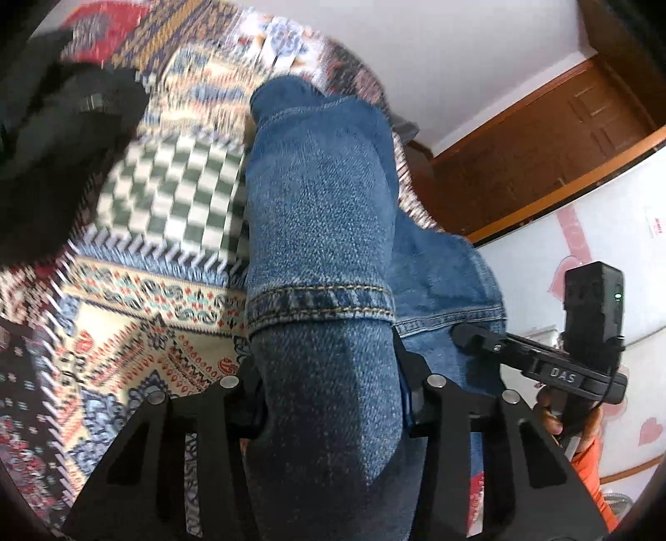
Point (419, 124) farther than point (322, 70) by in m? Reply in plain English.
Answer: Roughly 1.224 metres.
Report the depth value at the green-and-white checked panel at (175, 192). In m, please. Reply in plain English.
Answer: 0.152 metres.
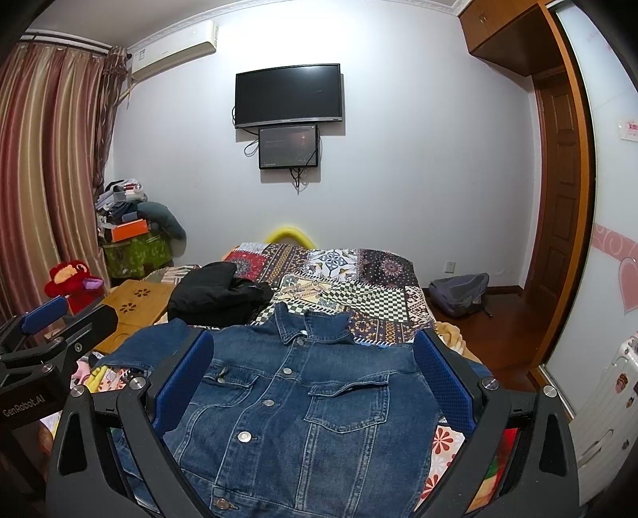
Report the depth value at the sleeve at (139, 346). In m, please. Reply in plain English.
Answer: 0.442 metres.
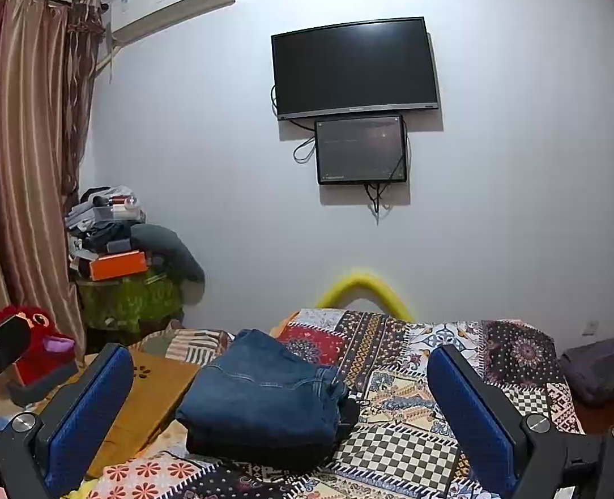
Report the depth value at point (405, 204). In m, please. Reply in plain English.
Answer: 1.493 metres.
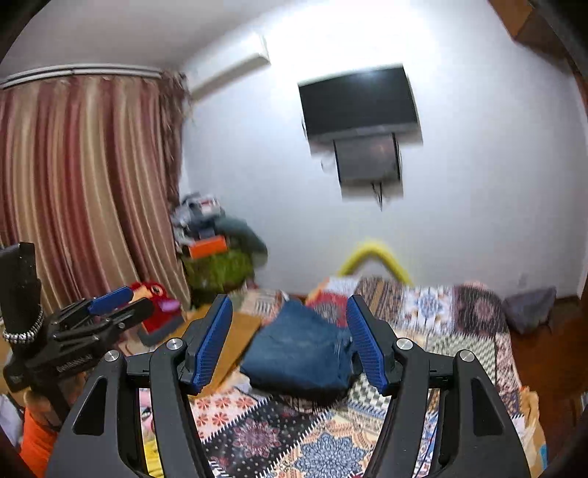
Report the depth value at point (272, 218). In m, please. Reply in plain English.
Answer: 1.752 metres.
